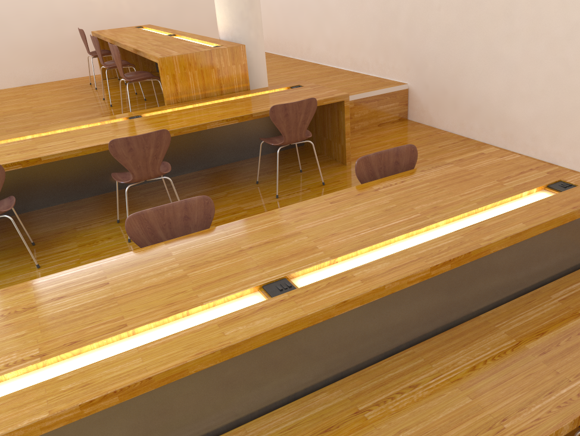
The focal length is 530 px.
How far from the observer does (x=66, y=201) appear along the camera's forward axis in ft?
13.8

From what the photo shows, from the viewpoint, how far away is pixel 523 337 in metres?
1.92

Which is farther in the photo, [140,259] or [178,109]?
[178,109]

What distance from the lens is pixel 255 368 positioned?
5.31 ft

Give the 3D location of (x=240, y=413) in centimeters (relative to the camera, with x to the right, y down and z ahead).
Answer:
(-15, 61, 165)

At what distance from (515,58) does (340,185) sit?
1761 mm

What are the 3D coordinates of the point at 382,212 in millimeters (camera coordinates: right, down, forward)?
(393, -25, 2236)

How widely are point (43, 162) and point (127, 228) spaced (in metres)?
1.52

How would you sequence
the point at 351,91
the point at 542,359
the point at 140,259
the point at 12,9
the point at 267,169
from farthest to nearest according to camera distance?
the point at 12,9 > the point at 351,91 > the point at 267,169 > the point at 140,259 > the point at 542,359

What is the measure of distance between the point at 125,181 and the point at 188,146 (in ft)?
3.94

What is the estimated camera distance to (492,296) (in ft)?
6.81

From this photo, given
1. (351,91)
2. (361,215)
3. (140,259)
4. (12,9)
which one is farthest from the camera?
(12,9)

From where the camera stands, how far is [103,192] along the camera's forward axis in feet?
14.2

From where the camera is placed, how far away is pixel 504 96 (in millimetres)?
4437

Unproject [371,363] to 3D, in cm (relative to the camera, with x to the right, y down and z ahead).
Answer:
(29, 52, 187)

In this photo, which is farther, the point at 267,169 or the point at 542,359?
the point at 267,169

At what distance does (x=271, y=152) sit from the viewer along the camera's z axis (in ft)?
16.2

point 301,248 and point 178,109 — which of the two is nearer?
point 301,248

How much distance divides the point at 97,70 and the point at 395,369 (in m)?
6.89

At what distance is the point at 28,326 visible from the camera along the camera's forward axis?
1.68 m

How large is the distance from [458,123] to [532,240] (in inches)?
124

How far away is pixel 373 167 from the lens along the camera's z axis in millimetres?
2658

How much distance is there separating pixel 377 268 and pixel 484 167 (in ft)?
3.60
